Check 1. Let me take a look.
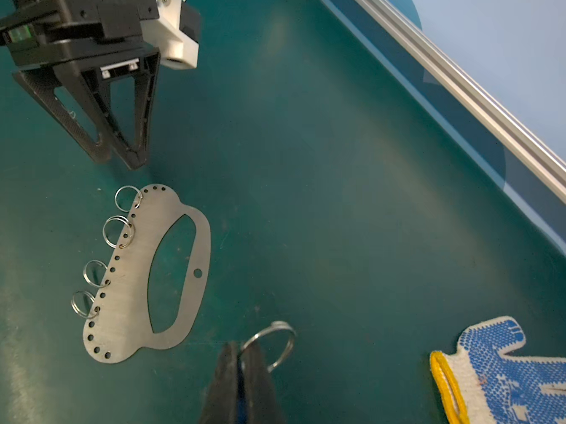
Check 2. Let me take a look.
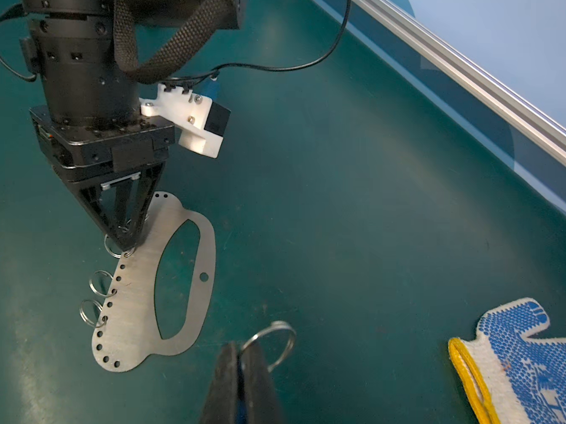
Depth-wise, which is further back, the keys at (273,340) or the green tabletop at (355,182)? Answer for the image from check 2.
The more distant is the green tabletop.
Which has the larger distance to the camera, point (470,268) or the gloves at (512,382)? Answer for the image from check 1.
The more distant is point (470,268).
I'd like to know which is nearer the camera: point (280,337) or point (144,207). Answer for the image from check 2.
Going with point (144,207).
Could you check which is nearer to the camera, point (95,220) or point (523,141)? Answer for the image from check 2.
Point (95,220), it seems.
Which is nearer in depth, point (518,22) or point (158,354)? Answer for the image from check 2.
Point (158,354) is closest.
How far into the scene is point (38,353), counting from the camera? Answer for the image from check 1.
Roughly 17.6 cm.
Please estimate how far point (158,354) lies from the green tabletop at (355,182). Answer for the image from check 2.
Close to 29.8 cm.
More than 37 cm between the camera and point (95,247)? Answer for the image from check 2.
no
